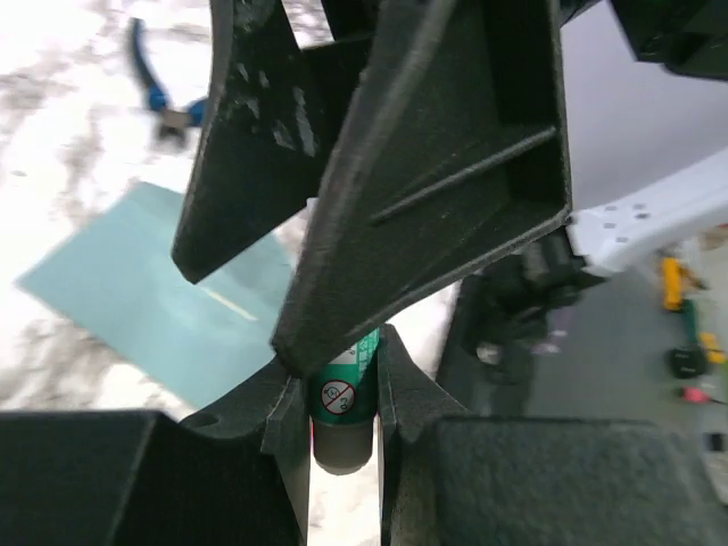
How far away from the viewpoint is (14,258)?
331mm

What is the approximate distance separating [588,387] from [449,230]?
23.66 inches

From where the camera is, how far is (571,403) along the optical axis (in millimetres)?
583

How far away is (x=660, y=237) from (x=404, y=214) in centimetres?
40.3

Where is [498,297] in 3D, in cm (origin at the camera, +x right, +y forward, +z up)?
(16.1, 54.6, -2.3)

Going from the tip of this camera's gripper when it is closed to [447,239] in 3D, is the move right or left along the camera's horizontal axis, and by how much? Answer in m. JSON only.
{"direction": "right", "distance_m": 0.026}

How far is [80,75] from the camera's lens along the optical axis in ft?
1.35

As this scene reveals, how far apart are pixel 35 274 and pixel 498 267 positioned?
0.47m

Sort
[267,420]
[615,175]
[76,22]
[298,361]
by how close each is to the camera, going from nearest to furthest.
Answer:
[267,420] < [298,361] < [76,22] < [615,175]

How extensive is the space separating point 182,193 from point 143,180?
35 mm

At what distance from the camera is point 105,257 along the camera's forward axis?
0.36 meters

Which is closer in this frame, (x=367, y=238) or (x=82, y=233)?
(x=367, y=238)

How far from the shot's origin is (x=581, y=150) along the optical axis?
0.72 m

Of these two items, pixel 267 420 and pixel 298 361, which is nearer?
pixel 267 420

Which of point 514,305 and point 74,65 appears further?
point 514,305

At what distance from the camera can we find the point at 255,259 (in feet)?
1.36

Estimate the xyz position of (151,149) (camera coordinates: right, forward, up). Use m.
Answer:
(-0.205, 0.421, 0.123)

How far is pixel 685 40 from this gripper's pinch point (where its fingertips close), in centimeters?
17.1

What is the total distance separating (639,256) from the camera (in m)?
0.43

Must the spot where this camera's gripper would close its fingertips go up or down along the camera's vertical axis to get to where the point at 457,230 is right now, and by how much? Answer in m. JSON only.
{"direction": "up", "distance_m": 0.031}

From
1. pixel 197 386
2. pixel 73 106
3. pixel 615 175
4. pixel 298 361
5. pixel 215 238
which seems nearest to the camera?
pixel 298 361

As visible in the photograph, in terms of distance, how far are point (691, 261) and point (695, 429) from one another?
0.40 metres

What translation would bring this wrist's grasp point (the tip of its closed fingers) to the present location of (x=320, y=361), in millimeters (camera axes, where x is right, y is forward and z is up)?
(-4, -52, 1)

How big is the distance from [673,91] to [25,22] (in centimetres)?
76.5

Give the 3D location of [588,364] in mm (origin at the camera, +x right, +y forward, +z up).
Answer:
(315, 632, -123)

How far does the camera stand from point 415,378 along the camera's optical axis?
9.6 cm

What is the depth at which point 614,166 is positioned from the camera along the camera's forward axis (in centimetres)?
72.5
